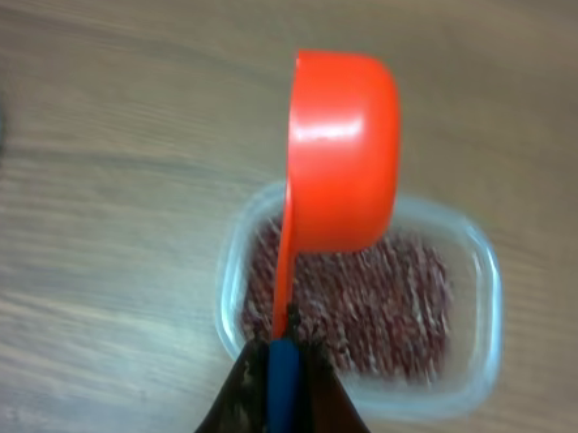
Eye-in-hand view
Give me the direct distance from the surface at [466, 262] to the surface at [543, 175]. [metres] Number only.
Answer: 0.134
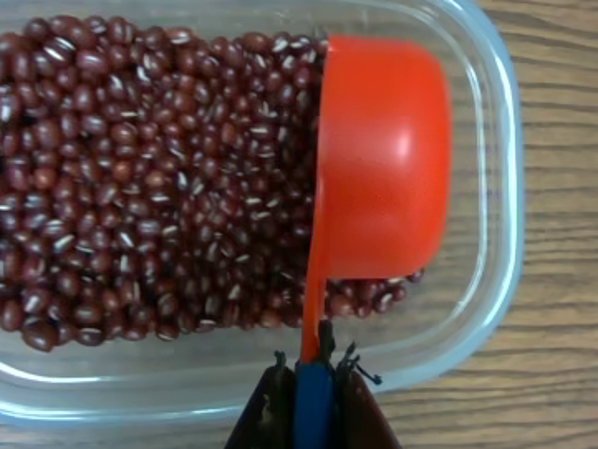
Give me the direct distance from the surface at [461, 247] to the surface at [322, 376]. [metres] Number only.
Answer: 0.157
